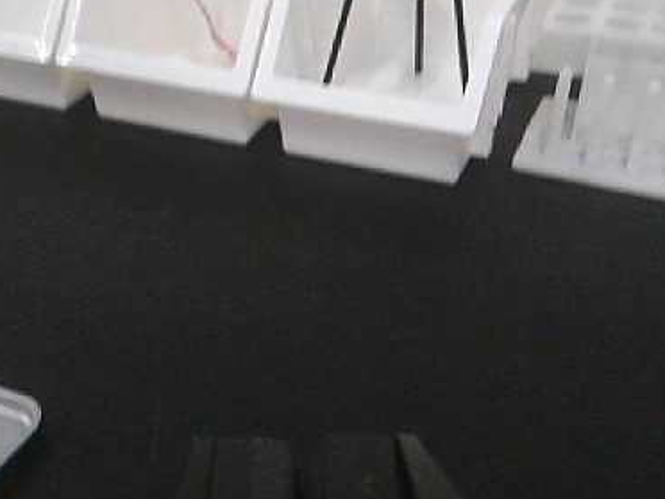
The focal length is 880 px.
Prompt: Pixel (x=428, y=126): how much farther than pixel (x=254, y=490) in cm?
Response: 47.4

Prompt: Pixel (x=115, y=190): how much farther than pixel (x=131, y=369) in cm?
Response: 13.8

Prompt: For this image, determine the depth of pixel (x=569, y=360). Give it in cm.
Response: 47.8

Prompt: Depth estimate for pixel (x=285, y=210), please. Give it in cm.
Response: 58.9

Prompt: If I'm looking through this camera, how far away is pixel (x=247, y=267) in cm?
Response: 53.9

Prompt: How much distance lies between pixel (x=569, y=360) and pixel (x=285, y=210), point to point in cm?
Response: 21.0

Prompt: How much distance lies between pixel (x=428, y=126) and pixel (x=247, y=267), point to point in cm?
Response: 14.8

